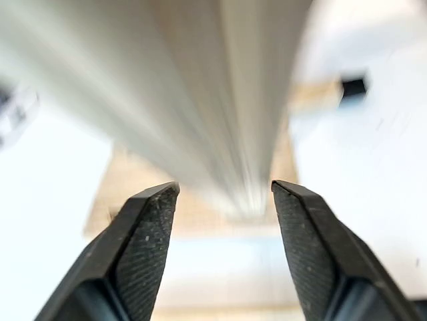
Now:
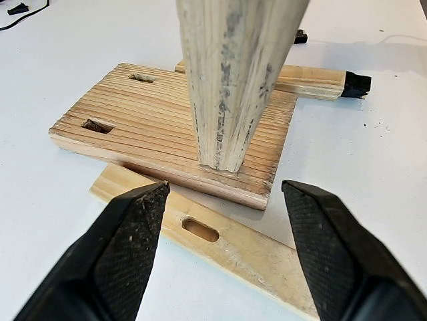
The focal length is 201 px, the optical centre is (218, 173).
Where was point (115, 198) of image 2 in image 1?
on the gripper
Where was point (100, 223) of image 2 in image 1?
on the gripper
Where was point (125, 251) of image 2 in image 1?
on the gripper
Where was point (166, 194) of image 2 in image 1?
on the gripper
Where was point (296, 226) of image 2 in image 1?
on the gripper
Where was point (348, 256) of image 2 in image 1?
on the gripper
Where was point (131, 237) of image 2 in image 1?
on the gripper
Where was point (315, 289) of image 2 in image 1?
on the gripper
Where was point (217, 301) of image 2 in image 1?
out of view
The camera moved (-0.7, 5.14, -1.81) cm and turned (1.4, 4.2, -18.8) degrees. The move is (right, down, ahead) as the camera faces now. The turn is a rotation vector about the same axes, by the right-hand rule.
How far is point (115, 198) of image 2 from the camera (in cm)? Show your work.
In image 1: it moves with the camera, so can't triangulate
Depth: about 7.2 cm
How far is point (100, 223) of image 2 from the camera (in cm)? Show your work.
In image 1: it moves with the camera, so can't triangulate
Depth: about 6.2 cm
